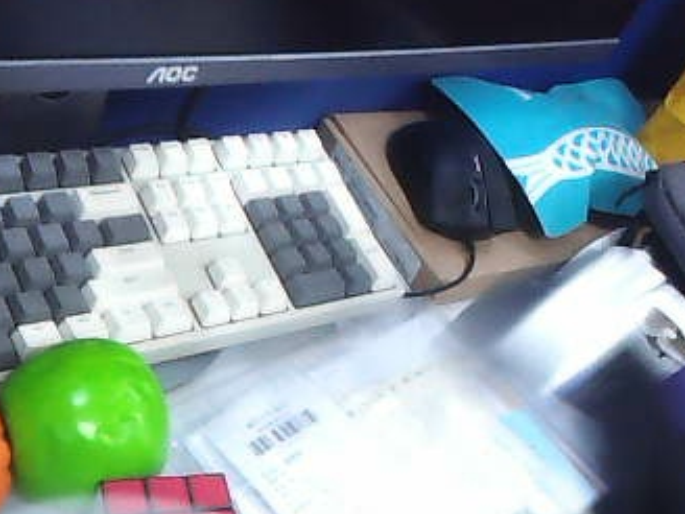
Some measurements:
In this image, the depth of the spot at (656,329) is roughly 60.2 centimeters.
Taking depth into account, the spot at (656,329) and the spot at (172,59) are 35.4 centimeters apart.
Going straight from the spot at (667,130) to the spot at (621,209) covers 11.4 centimeters.
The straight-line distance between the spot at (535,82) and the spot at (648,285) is 23.7 centimeters.
